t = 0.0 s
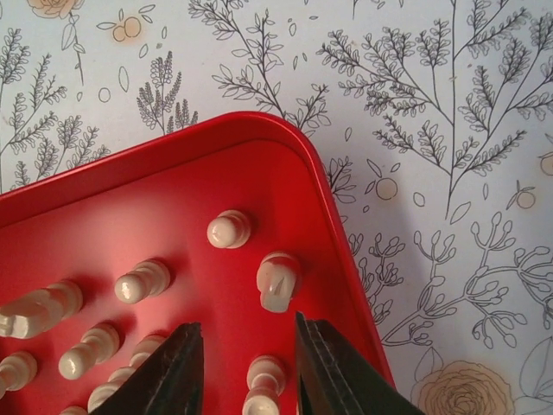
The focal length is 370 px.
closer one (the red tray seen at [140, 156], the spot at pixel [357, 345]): red tray seen at [140, 156]
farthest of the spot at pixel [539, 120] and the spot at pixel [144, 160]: spot at pixel [539, 120]
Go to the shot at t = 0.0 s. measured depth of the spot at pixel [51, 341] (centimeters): 15.8
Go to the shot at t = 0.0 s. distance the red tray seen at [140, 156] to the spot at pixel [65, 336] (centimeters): 10.1
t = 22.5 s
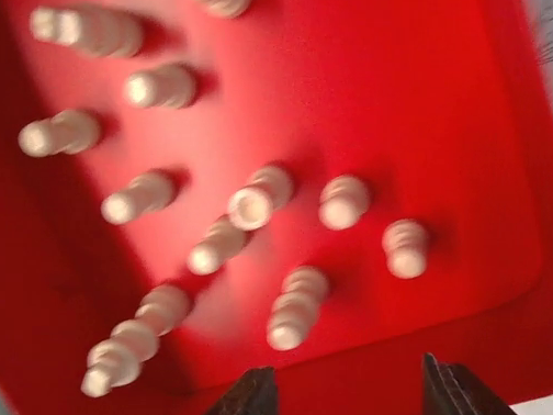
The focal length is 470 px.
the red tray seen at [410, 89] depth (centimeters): 15.9
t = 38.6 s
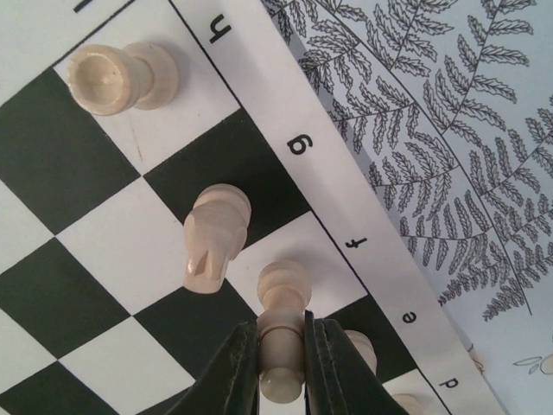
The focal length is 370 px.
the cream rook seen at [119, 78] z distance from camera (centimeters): 7.4
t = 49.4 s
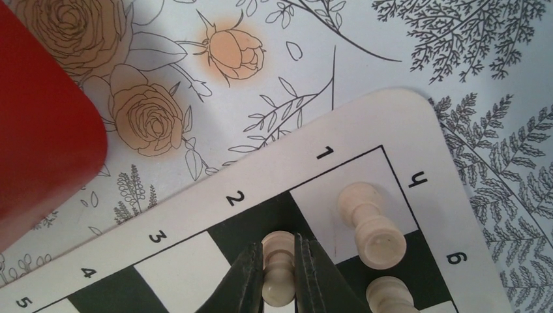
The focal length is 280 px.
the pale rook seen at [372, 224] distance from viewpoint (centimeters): 7.8
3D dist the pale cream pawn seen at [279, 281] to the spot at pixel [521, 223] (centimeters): 9.7
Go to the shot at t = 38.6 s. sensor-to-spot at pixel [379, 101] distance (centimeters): 10.5
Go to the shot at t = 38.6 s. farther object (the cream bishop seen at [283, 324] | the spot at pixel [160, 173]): spot at pixel [160, 173]
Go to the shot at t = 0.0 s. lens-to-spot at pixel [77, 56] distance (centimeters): 16.0
